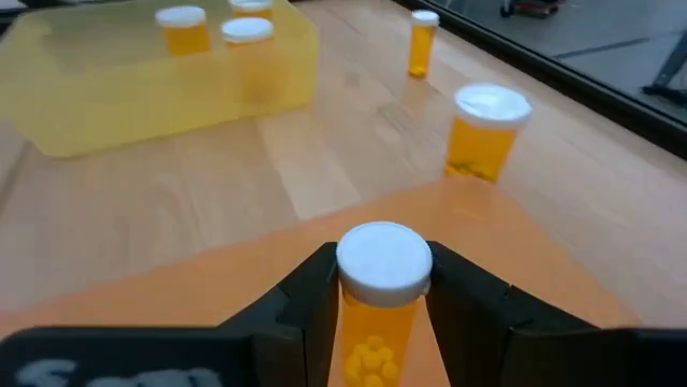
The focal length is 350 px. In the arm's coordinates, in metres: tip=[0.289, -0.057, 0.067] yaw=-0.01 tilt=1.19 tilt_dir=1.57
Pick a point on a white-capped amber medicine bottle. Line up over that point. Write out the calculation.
White-capped amber medicine bottle: at (382, 251)
Going straight down, the gripper lands at: (378, 254)
Error right in the image ≈ -0.001 m
Error up in the image ≈ -0.008 m
Image right, in the arm's axes = (cos(yaw), sin(yaw)) = (cos(-0.01), sin(-0.01)) = (1.000, -0.010)
Image up, in the arm's axes = (-sin(yaw), cos(yaw)) = (0.010, 1.000)
Move = error right × image right + error up × image up = -0.001 × (1.000, -0.010) + (-0.008) × (0.010, 1.000) = (-0.001, -0.008) m
New position = tip + move = (0.289, -0.057) + (-0.001, -0.008) = (0.288, -0.065) m
Distance to move = √((-0.001)² + (-0.008)²) = 0.008 m
Lined up to begin with (within 0.02 m)? 0.008 < 0.02, so yes
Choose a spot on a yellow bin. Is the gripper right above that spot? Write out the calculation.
Yellow bin: at (101, 92)
Going straight down, the gripper lands at: (378, 254)
Error right in the image ≈ -0.194 m
Error up in the image ≈ 0.173 m
Image right, in the arm's axes = (cos(yaw), sin(yaw)) = (cos(-0.01), sin(-0.01)) = (1.000, -0.010)
Image up, in the arm's axes = (-sin(yaw), cos(yaw)) = (0.010, 1.000)
Move = error right × image right + error up × image up = -0.194 × (1.000, -0.010) + 0.173 × (0.010, 1.000) = (-0.192, 0.175) m
New position = tip + move = (0.289, -0.057) + (-0.192, 0.175) = (0.097, 0.118) m
Distance to move = √((-0.192)² + 0.175²) = 0.260 m
Lined up (within 0.02 m)? 0.260 ≥ 0.02, so no
